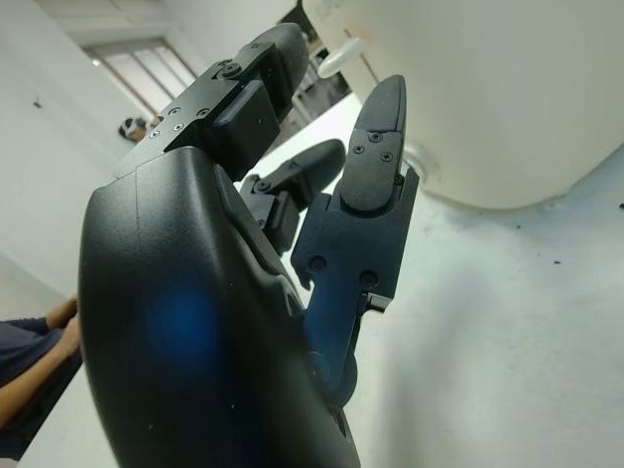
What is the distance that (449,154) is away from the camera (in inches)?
6.34

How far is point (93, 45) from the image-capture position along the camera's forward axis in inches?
105.79

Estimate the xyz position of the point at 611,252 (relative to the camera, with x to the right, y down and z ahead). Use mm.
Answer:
(139, 9, 136)

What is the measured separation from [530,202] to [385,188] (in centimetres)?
13.3

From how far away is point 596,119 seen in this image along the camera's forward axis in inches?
5.78

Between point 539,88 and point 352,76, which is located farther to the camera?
point 352,76

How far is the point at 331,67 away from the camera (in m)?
0.160

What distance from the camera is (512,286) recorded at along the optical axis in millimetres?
154

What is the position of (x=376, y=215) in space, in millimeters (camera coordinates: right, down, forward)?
(18, -5, 83)

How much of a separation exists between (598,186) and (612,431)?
12.4 centimetres

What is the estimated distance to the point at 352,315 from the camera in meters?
0.072

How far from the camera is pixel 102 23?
2.596 metres

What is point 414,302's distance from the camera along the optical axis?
0.601ft

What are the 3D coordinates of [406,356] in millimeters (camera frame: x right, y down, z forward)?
(52, 68, 166)

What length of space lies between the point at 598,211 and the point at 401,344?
0.124 m

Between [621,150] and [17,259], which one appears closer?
[621,150]

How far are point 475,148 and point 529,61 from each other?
1.62 inches

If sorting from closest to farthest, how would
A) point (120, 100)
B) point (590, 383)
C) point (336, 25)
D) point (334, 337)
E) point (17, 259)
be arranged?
point (334, 337)
point (590, 383)
point (336, 25)
point (17, 259)
point (120, 100)

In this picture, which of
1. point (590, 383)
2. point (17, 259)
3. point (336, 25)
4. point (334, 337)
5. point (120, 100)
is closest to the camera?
point (334, 337)

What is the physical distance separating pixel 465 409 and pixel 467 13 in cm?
16.8

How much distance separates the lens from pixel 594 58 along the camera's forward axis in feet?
0.431

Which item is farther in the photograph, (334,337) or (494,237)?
(494,237)

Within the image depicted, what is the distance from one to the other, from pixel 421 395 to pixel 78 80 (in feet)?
9.811
